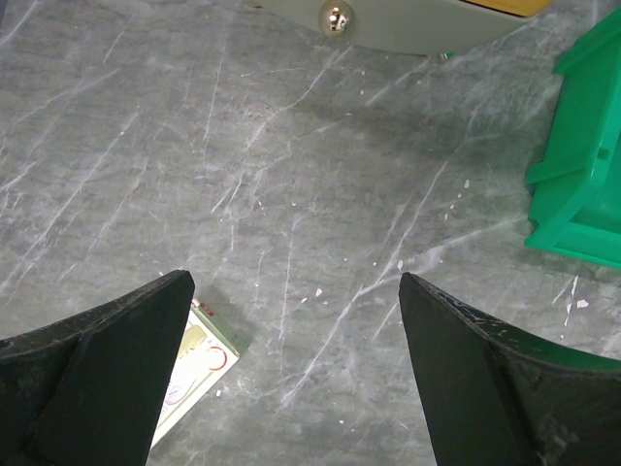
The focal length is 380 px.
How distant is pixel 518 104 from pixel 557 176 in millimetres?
78

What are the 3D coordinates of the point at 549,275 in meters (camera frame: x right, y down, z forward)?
(0.188, 0.031, 0.295)

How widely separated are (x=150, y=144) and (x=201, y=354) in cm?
17.1

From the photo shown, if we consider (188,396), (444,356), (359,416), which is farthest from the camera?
(359,416)

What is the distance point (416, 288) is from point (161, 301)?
0.089 meters

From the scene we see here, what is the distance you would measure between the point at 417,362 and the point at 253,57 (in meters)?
0.270

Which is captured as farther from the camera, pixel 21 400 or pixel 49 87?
pixel 49 87

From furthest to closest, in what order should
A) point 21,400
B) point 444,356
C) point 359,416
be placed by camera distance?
point 359,416 → point 444,356 → point 21,400

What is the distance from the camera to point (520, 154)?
29.9 cm

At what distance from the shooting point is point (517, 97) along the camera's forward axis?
0.301m

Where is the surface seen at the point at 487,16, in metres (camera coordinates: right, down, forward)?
(0.101, -0.124, 0.214)

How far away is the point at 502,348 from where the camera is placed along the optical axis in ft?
0.266

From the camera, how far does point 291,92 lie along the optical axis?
12.03 inches

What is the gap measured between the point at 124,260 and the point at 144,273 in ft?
0.062

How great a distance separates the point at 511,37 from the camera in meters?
0.303

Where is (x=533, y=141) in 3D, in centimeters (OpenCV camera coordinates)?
(17.8, -7.5, 29.9)

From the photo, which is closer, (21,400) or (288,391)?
(21,400)

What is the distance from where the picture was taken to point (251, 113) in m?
0.306

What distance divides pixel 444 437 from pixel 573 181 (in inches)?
7.97

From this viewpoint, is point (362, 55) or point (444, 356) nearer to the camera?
point (444, 356)

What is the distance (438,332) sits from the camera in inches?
4.61

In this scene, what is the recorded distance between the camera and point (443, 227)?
0.298 metres

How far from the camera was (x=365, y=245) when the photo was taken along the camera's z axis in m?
0.300
